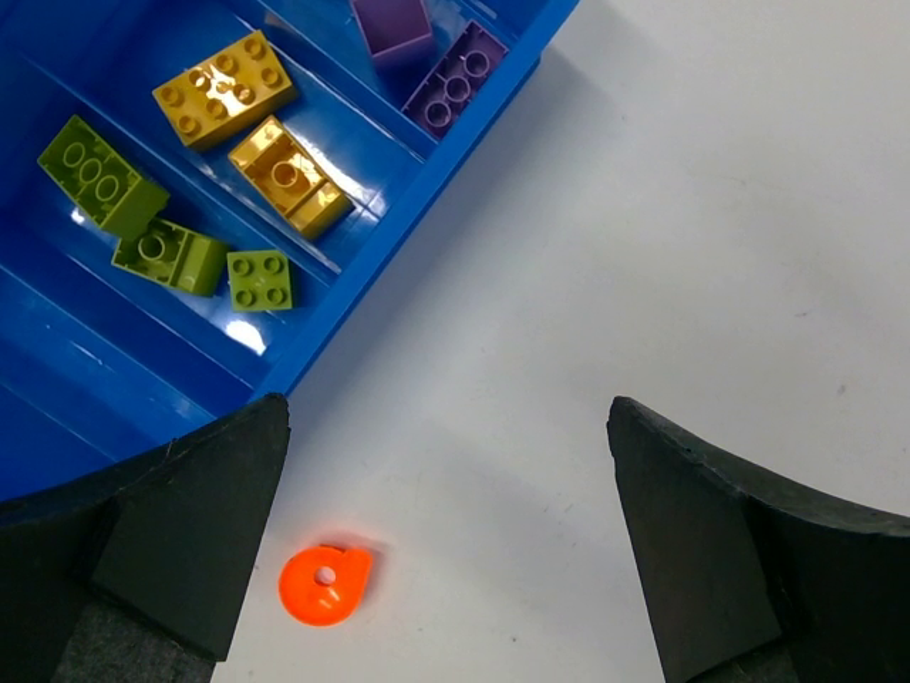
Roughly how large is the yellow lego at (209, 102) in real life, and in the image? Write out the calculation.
Physical span ≈ 6.2 cm
Edges: (172, 124), (279, 62)
Span in the image = √((279 − 172)² + (124 − 62)²) = 124 px
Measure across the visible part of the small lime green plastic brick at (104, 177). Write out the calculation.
Physical span ≈ 3.2 cm
Edges: (79, 207), (121, 157)
Span in the image = √((121 − 79)² + (207 − 157)²) = 65 px
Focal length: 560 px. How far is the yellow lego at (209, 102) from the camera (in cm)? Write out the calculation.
Depth = focal length × physical span / span in the image = 560 × 6.2 / 124 = 28.0 cm
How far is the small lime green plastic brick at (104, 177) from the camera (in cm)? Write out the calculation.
Depth = focal length × physical span / span in the image = 560 × 3.2 / 65 = 27.6 cm
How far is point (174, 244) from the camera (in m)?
0.290
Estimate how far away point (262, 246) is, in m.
0.308
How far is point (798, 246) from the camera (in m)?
0.330
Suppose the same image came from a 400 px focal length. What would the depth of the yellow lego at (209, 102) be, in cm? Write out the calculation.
Depth = focal length × physical span / span in the image = 400 × 6.2 / 124 = 20.0 cm
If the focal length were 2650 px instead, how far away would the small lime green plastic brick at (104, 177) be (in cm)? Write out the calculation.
Depth = focal length × physical span / span in the image = 2650 × 3.2 / 65 = 130.5 cm
